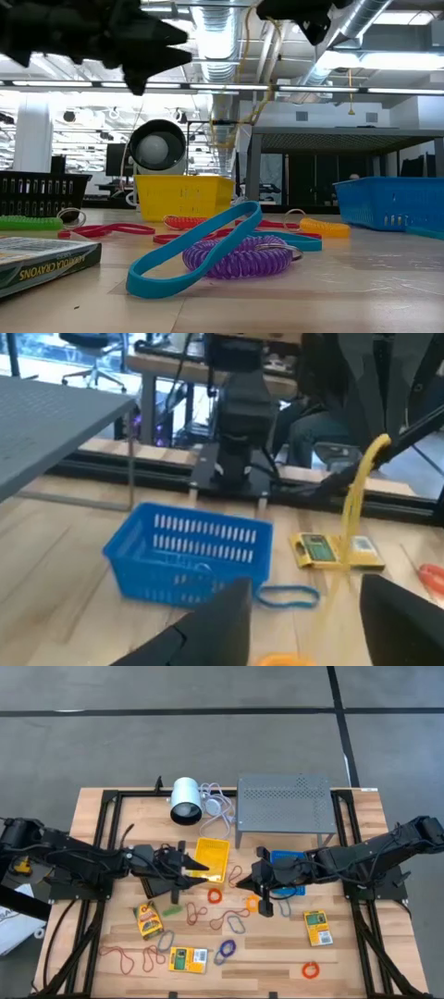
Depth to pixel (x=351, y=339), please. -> about 0.187 metres
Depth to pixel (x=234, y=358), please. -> about 0.237 metres
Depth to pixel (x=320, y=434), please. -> about 2.336 metres
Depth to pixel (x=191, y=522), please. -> about 0.462 metres
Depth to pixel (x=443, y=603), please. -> about 0.432 metres
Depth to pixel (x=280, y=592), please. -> about 0.427 metres
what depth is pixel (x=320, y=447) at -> about 2.345 metres
